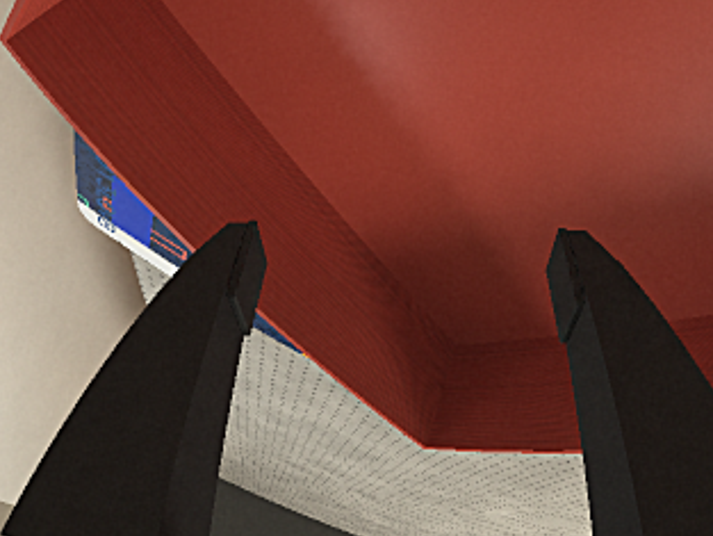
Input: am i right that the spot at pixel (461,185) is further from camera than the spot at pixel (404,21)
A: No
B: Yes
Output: B
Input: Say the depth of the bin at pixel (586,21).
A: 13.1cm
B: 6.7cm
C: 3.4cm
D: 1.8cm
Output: A
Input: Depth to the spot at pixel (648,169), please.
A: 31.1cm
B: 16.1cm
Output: B
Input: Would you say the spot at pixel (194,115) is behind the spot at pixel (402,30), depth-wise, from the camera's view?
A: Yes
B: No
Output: A
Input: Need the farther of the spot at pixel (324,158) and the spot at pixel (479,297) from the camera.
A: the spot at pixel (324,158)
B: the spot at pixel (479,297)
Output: B
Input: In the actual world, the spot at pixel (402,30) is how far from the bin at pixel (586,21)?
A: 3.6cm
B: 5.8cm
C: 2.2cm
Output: B
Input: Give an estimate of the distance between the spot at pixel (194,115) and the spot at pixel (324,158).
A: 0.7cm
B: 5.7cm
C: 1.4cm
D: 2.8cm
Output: B
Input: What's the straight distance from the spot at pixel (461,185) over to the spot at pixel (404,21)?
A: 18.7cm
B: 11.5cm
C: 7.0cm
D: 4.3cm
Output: C
